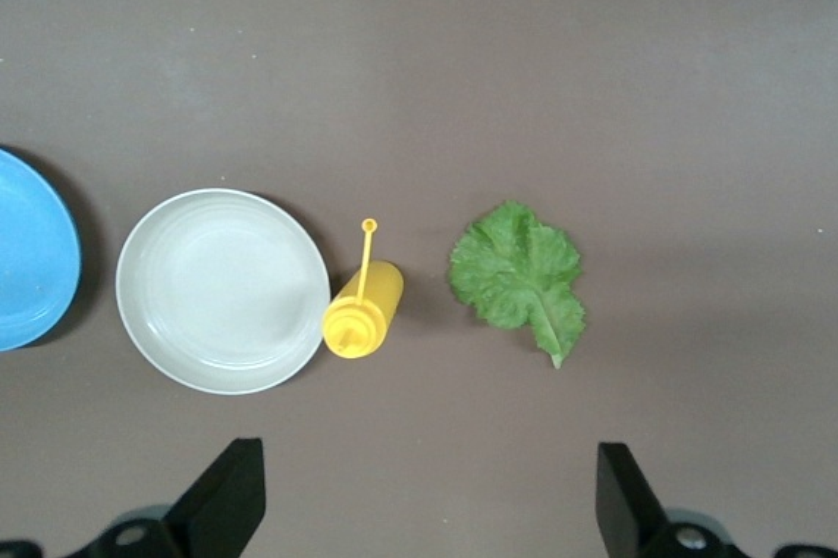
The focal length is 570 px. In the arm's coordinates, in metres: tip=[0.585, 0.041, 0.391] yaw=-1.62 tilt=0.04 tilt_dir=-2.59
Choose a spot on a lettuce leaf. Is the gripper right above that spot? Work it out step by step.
Lettuce leaf: at (514, 265)
Going straight down, the gripper lands at: (448, 250)
Error right in the picture ≈ 0.063 m
Error up in the picture ≈ -0.014 m
Picture right, in the arm's axes = (cos(yaw), sin(yaw)) = (cos(-1.62), sin(-1.62)) = (-0.049, -0.999)
Picture up, in the arm's axes = (-sin(yaw), cos(yaw)) = (0.999, -0.049)
Move = error right × picture right + error up × picture up = 0.063 × (-0.049, -0.999) + (-0.014) × (0.999, -0.049) = (-0.017, -0.062) m
New position = tip + move = (0.585, 0.041) + (-0.017, -0.062) = (0.568, -0.021) m
Length of the move = √((-0.017)² + (-0.062)²) = 0.064 m
Lined up (within 0.02 m)? 0.064 ≥ 0.02, so no
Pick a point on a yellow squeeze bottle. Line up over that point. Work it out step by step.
Yellow squeeze bottle: at (360, 313)
Going straight down, the gripper lands at: (448, 250)
Error right in the picture ≈ -0.062 m
Error up in the picture ≈ -0.022 m
Picture right, in the arm's axes = (cos(yaw), sin(yaw)) = (cos(-1.62), sin(-1.62)) = (-0.049, -0.999)
Picture up, in the arm's axes = (-sin(yaw), cos(yaw)) = (0.999, -0.049)
Move = error right × picture right + error up × picture up = -0.062 × (-0.049, -0.999) + (-0.022) × (0.999, -0.049) = (-0.019, 0.063) m
New position = tip + move = (0.585, 0.041) + (-0.019, 0.063) = (0.566, 0.104) m
Length of the move = √((-0.019)² + 0.063²) = 0.066 m
Lined up before moving (within 0.02 m)? 0.066 ≥ 0.02, so no
